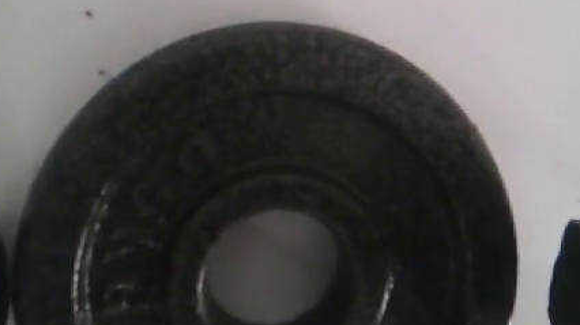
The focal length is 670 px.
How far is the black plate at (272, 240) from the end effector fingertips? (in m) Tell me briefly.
The gap between the jaw tips and the black plate at (272, 240) is about 0.016 m.

